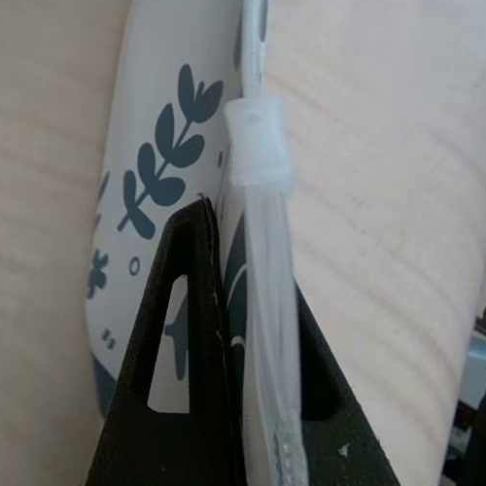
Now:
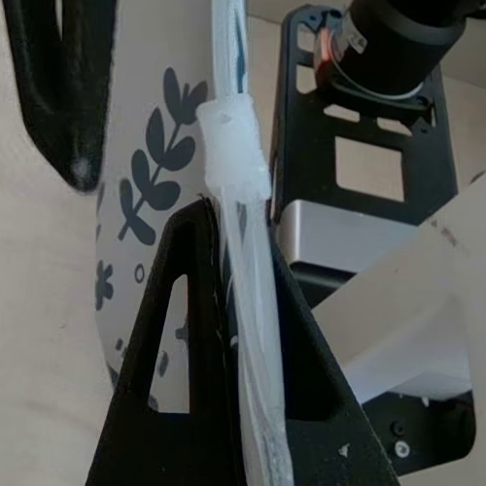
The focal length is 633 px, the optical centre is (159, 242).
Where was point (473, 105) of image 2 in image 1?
out of view
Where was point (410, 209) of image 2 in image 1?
out of view
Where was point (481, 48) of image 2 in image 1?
out of view
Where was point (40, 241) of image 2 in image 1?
[461, 7]
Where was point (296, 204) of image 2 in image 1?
out of view
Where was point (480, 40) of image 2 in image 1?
out of view
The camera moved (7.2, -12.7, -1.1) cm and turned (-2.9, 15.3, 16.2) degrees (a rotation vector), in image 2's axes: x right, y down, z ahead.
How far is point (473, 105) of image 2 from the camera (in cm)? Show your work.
Match in image 1: out of view, so can't triangulate
Estimated depth ≈ 165.2 cm
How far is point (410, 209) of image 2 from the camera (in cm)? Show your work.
Match in image 1: out of view, so can't triangulate
Estimated depth ≈ 49.4 cm
